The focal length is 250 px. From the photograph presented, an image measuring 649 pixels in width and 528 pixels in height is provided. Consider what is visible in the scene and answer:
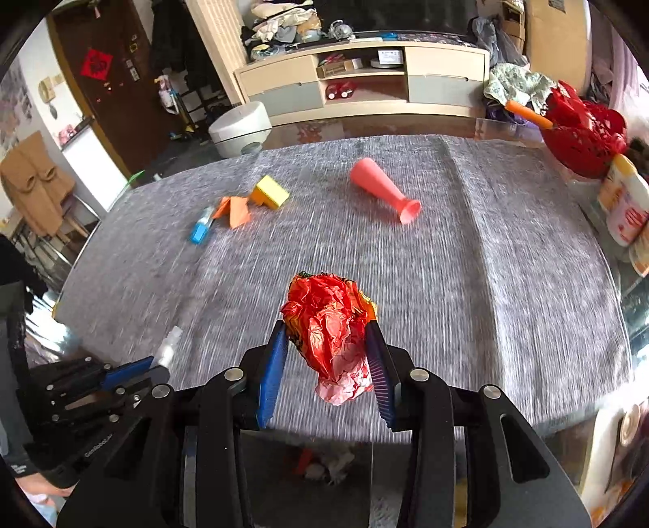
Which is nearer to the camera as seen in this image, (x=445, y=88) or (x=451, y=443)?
(x=451, y=443)

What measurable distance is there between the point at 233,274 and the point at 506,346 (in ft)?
0.890

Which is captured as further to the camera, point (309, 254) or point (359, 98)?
point (359, 98)

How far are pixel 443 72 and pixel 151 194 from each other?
4.756ft

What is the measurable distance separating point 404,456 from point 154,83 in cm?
282.5

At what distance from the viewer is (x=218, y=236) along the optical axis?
0.968 feet

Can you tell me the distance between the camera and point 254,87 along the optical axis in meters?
1.203

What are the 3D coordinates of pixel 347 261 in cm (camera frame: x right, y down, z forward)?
(2.3, -0.6, 23.7)

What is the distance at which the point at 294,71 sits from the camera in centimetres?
111.0

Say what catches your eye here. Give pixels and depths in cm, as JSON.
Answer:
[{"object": "cabinet", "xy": [365, 85], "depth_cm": 133.1}, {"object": "crumpled red paper wad", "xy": [329, 321], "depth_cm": 10.6}]

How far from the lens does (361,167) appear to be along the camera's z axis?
0.871 feet

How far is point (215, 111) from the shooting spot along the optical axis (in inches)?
64.35

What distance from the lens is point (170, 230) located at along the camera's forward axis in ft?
1.110

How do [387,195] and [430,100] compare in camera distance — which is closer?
[387,195]

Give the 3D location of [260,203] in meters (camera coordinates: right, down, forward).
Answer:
(-0.083, -0.083, 0.310)

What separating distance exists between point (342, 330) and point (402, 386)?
41 millimetres

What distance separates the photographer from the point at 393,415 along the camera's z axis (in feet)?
0.210

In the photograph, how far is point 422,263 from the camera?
0.218 meters
